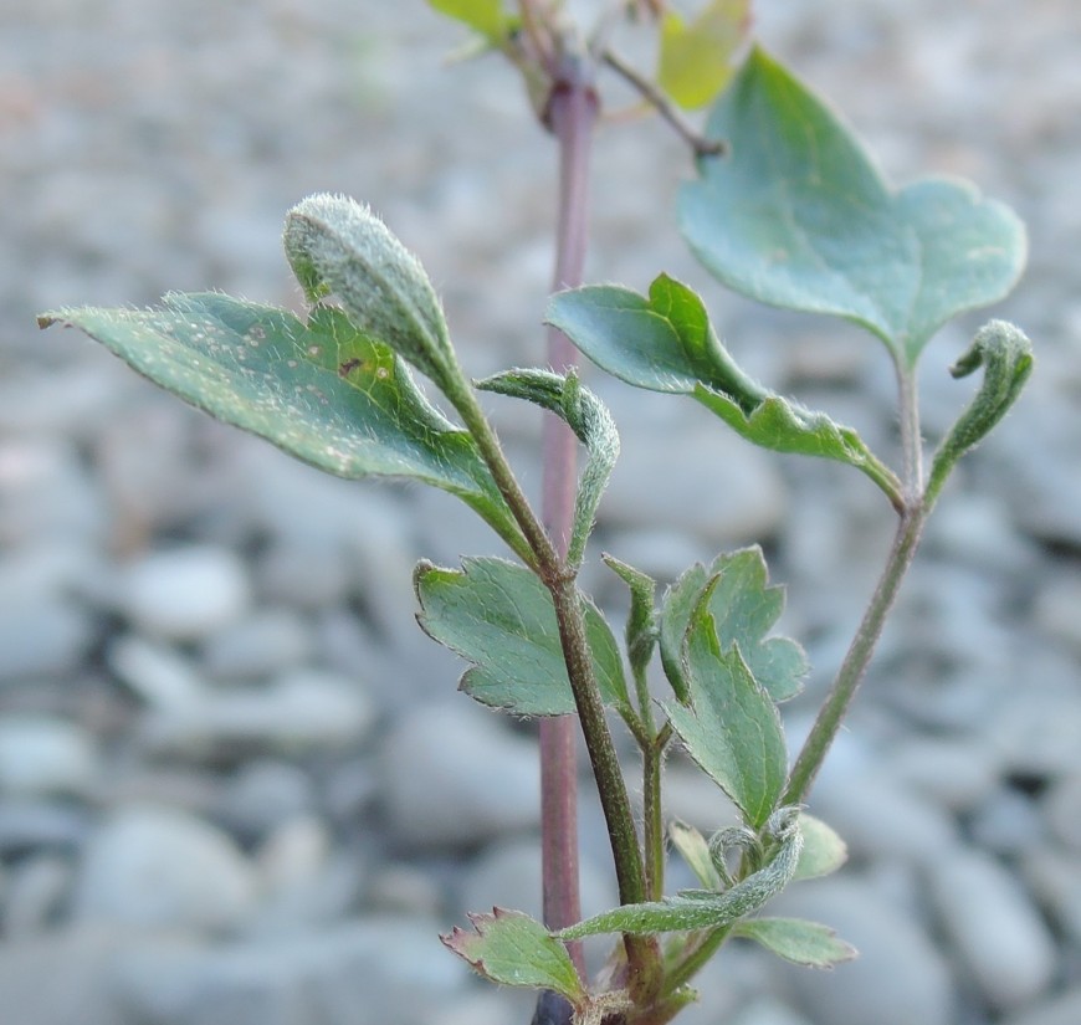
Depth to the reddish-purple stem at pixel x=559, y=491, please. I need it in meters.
0.265m.
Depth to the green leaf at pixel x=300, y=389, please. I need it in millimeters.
222mm.
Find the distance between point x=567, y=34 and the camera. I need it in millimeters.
332mm.
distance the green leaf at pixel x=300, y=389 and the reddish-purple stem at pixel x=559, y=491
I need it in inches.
2.1in.
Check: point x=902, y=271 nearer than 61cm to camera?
Yep.
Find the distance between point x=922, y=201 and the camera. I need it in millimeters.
325mm.
